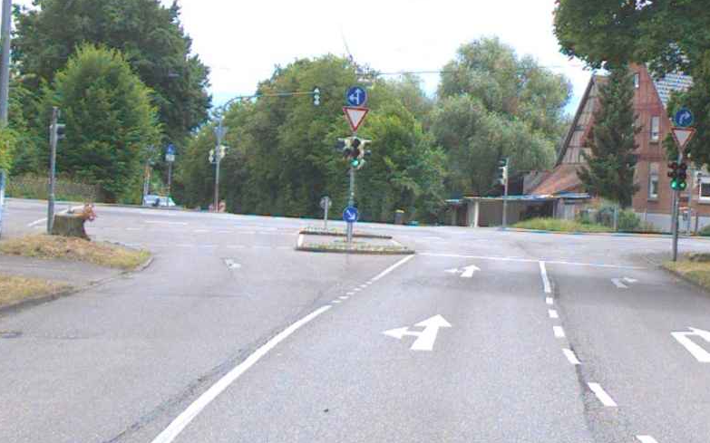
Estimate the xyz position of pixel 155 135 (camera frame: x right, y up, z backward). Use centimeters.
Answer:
(-1044, 431, -7800)

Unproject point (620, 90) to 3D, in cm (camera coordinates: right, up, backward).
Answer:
(1416, 667, -7718)

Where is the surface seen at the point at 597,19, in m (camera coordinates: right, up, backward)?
(5.10, 4.07, -30.58)

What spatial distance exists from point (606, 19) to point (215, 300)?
471 inches

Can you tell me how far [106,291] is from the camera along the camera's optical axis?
22794 mm

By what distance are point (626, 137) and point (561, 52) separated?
43062 millimetres

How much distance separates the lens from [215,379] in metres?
12.8

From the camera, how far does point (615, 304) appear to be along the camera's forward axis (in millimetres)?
24329

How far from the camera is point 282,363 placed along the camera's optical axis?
46.2 ft

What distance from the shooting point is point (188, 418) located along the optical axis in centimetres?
1046

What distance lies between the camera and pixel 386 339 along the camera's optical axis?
16.8 meters

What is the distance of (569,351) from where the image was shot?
1577 centimetres

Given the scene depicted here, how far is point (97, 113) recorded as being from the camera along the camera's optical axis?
6996cm

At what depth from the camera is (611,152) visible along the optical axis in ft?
254
